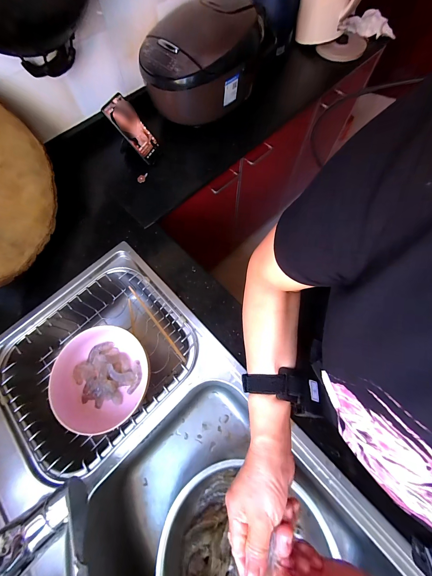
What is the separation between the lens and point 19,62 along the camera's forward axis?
448 mm

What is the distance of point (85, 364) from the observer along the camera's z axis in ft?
1.720

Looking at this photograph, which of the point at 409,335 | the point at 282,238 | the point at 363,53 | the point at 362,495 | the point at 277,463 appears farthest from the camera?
the point at 363,53

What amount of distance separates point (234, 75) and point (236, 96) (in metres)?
0.062

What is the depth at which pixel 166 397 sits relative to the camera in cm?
47.0

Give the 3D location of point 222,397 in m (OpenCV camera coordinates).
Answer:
(0.010, 0.261, 0.639)

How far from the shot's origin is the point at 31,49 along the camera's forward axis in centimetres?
40.3

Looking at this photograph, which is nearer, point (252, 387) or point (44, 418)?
point (252, 387)

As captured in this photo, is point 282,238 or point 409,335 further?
point 282,238

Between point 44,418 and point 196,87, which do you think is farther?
point 196,87

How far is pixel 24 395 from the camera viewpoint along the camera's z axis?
496 mm

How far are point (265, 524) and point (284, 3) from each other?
1.187m

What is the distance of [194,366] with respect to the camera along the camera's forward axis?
48.8 centimetres

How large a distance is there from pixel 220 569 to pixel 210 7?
4.018 ft

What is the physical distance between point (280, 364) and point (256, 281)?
103 millimetres

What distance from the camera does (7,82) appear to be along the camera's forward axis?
46.4cm

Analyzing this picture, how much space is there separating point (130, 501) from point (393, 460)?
59.7 cm

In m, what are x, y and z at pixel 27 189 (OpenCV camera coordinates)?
(-0.404, -0.215, 0.480)

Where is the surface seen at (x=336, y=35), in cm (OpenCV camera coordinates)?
(40.4, -86.2, 77.8)

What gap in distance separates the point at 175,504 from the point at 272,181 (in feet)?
4.355

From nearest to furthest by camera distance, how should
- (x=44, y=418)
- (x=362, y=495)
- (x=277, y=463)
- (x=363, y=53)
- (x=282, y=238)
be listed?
(x=282, y=238), (x=277, y=463), (x=362, y=495), (x=44, y=418), (x=363, y=53)

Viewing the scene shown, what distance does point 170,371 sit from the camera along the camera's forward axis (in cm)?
55.4

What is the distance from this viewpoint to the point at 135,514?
57.8cm
